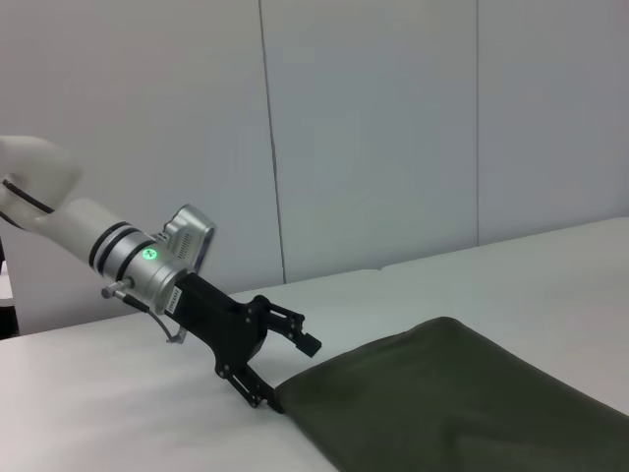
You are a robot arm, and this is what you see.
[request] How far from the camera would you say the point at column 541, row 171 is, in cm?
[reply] 113.7 centimeters
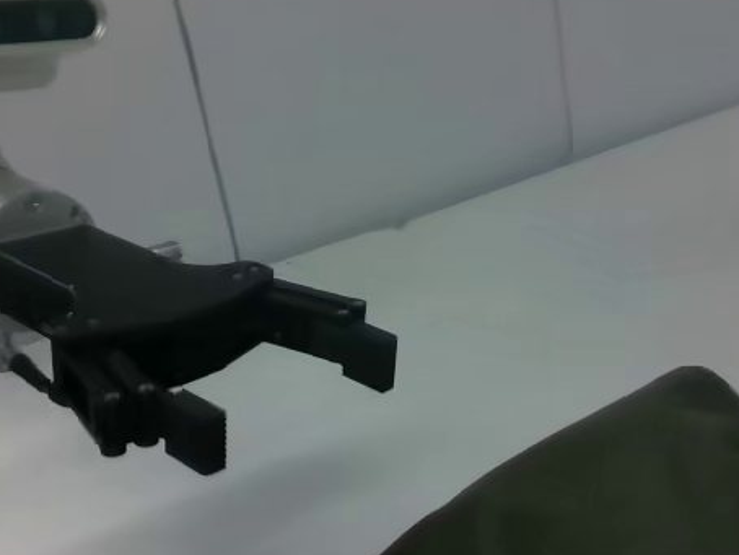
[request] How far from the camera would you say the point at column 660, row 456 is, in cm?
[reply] 49.1 centimeters
